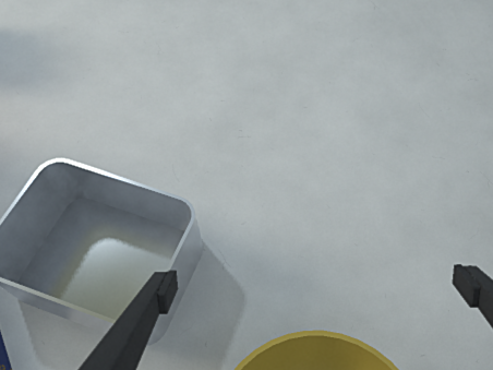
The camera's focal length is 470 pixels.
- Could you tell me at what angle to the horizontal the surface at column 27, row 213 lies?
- 90 degrees
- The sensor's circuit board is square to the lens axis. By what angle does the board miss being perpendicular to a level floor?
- 59 degrees
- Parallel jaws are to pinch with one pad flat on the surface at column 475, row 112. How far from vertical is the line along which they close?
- 0 degrees
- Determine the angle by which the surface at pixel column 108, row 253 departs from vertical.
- 90 degrees
